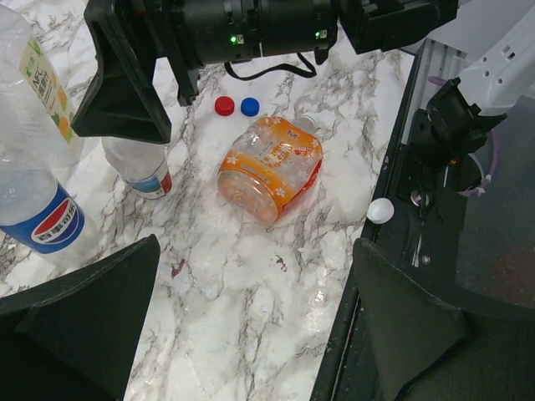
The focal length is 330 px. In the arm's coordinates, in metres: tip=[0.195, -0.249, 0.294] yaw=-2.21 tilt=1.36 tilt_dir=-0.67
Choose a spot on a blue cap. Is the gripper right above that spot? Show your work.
Blue cap: pixel (249, 104)
Where the gripper would land: (232, 327)
Error right in the image ≈ 0.009 m
Error up in the image ≈ 0.338 m
Image right, in the arm's axes = (cos(yaw), sin(yaw)) = (cos(-2.21), sin(-2.21)) = (-0.597, -0.803)
Image up, in the arm's axes = (-sin(yaw), cos(yaw)) = (0.803, -0.597)
Move = error right × image right + error up × image up = 0.009 × (-0.597, -0.803) + 0.338 × (0.803, -0.597) = (0.266, -0.209) m
Target = tip + move = (0.195, -0.249) + (0.266, -0.209) = (0.461, -0.458) m
Distance to move = √(0.266² + (-0.209)²) = 0.338 m
Lined up (within 0.02 m)? 0.338 ≥ 0.02, so no
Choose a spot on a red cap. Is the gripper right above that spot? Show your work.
Red cap: pixel (223, 104)
Where the gripper would land: (232, 327)
Error right in the image ≈ -0.032 m
Error up in the image ≈ 0.334 m
Image right, in the arm's axes = (cos(yaw), sin(yaw)) = (cos(-2.21), sin(-2.21)) = (-0.597, -0.803)
Image up, in the arm's axes = (-sin(yaw), cos(yaw)) = (0.803, -0.597)
Move = error right × image right + error up × image up = -0.032 × (-0.597, -0.803) + 0.334 × (0.803, -0.597) = (0.287, -0.174) m
Target = tip + move = (0.195, -0.249) + (0.287, -0.174) = (0.482, -0.423) m
Distance to move = √(0.287² + (-0.174)²) = 0.336 m
Lined up (within 0.02 m)? 0.336 ≥ 0.02, so no
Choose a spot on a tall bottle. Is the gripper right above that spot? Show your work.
Tall bottle: pixel (42, 216)
Where the gripper would land: (232, 327)
Error right in the image ≈ -0.174 m
Error up in the image ≈ 0.070 m
Image right, in the arm's axes = (cos(yaw), sin(yaw)) = (cos(-2.21), sin(-2.21)) = (-0.597, -0.803)
Image up, in the arm's axes = (-sin(yaw), cos(yaw)) = (0.803, -0.597)
Move = error right × image right + error up × image up = -0.174 × (-0.597, -0.803) + 0.070 × (0.803, -0.597) = (0.160, 0.098) m
Target = tip + move = (0.195, -0.249) + (0.160, 0.098) = (0.355, -0.151) m
Distance to move = √(0.160² + 0.098²) = 0.188 m
Lined up (within 0.02 m)? 0.188 ≥ 0.02, so no
